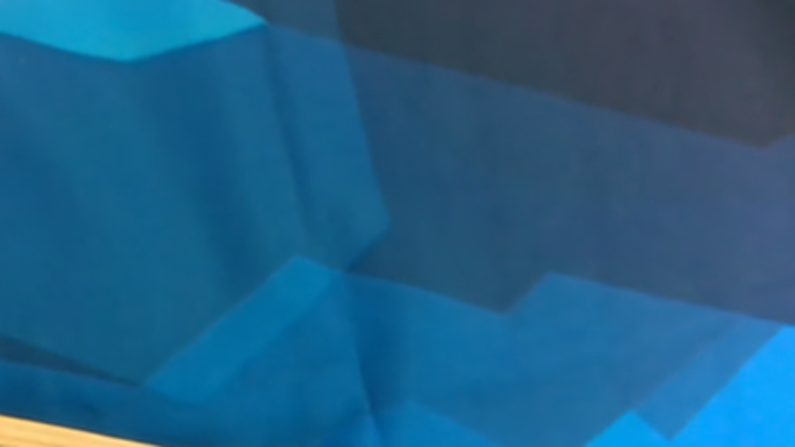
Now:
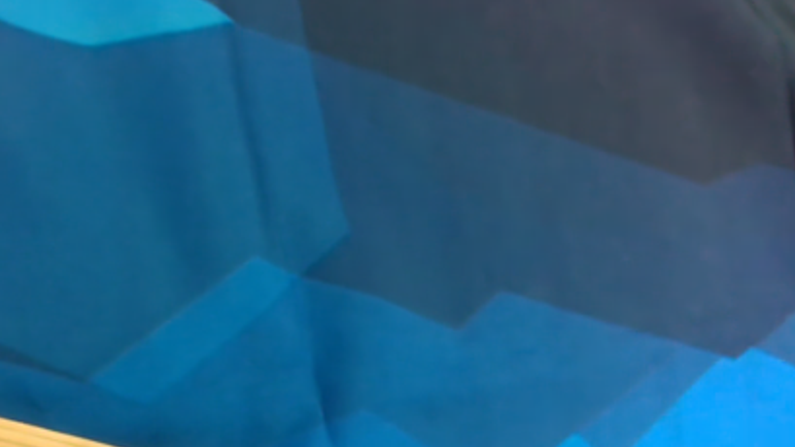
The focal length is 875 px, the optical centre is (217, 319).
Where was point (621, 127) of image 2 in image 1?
[667, 99]
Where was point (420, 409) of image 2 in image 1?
[467, 396]
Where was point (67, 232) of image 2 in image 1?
[113, 245]
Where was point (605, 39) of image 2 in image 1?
[649, 9]
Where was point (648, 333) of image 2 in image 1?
[701, 308]
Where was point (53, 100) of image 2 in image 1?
[93, 117]
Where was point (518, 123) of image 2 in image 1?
[559, 103]
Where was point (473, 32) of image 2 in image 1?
[509, 13]
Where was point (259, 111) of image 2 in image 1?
[294, 112]
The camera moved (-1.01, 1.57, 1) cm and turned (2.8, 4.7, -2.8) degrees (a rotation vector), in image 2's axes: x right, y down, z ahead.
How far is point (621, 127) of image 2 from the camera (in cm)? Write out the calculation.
Match in image 1: (667, 99)
Lens distortion: small
Corrected for the turn = (667, 99) rotated by (-2.8, -4.7, 2.8) degrees = (584, 171)
Shift in y = 171 − 127 = 44 px
Pixels from centre = 171 − 319 = -148 px
Depth = (focal length × move down − pixels from centre × move ahead) ÷ shift = (875 × 1.57 − (-148) × 1) ÷ 44 = (1373.75 − (-148)) ÷ 44 = 1521.75 ÷ 44 = 34.6 cm
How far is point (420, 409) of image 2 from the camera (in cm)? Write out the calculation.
Match in image 1: (467, 396)
Lens distortion: small
Corrected for the turn = (467, 396) rotated by (-2.8, -4.7, 2.8) degrees = (387, 448)
Shift in y = 448 − 409 = 39 px
Pixels from centre = 448 − 319 = 129 px
Depth = (focal length × move down − pixels from centre × move ahead) ÷ shift = (875 × 1.57 − 129 × 1) ÷ 39 = (1373.75 − 129) ÷ 39 = 1244.75 ÷ 39 = 31.9 cm
